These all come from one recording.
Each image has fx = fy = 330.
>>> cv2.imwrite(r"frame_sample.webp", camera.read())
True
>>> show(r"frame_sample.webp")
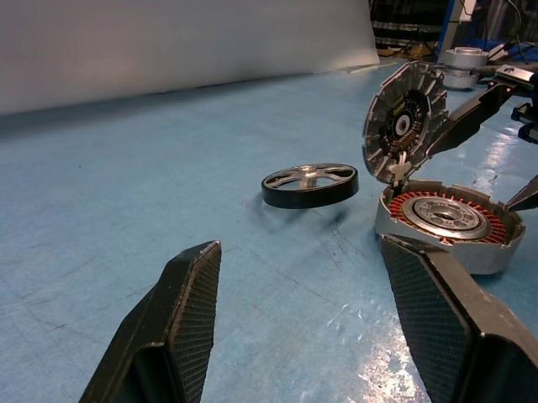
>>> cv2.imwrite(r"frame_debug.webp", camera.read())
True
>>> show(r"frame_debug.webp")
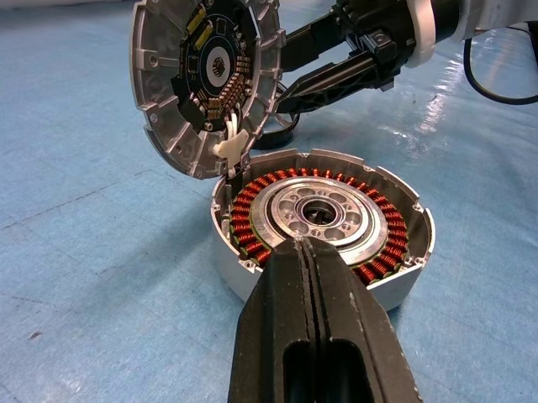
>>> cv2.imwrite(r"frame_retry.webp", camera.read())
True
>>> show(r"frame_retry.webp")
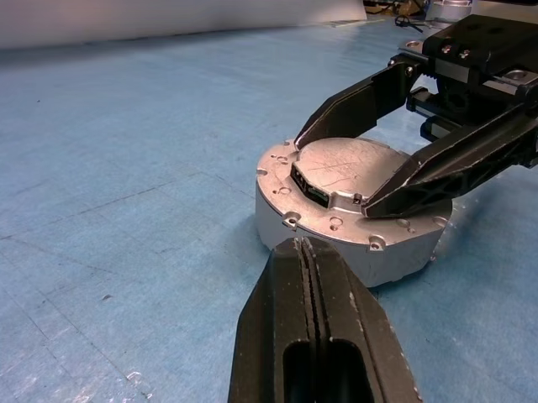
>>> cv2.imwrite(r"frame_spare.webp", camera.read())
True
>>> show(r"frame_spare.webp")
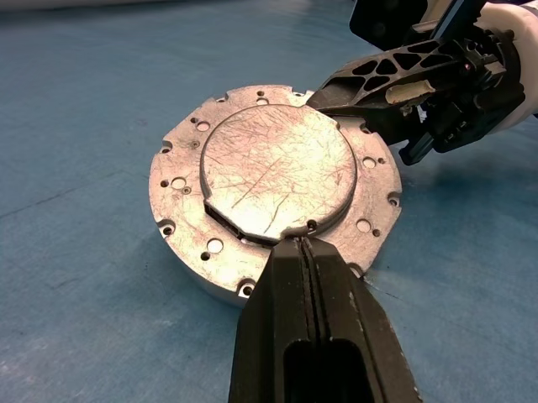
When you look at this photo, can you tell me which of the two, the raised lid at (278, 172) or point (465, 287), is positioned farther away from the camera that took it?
Point (465, 287).
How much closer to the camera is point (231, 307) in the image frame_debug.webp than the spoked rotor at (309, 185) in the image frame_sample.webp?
14.3 cm.
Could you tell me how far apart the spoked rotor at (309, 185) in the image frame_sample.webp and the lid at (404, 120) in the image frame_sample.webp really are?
Approximately 8.8 cm.
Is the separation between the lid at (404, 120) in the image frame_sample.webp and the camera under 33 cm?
Yes.
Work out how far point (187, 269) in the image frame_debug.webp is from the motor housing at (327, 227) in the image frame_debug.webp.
Approximately 6.6 cm.
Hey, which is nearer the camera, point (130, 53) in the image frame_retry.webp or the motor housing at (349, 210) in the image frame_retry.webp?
The motor housing at (349, 210) in the image frame_retry.webp.
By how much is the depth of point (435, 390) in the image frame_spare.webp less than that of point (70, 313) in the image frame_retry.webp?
2.5 cm.
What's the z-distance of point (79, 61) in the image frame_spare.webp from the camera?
Approximately 32.2 cm.
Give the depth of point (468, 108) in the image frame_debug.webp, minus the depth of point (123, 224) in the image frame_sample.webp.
8.2 cm.
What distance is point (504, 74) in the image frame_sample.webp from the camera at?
Approximately 23.9 cm.
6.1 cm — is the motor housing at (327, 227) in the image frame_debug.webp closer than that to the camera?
No.
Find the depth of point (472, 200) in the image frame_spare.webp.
Approximately 19.1 cm.
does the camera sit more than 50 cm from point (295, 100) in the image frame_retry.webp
No.
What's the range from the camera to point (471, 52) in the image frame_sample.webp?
Approximately 77.6 cm.
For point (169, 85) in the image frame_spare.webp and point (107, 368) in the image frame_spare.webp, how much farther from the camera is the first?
Approximately 18.8 cm.
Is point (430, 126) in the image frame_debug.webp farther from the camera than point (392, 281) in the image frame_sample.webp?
Yes.
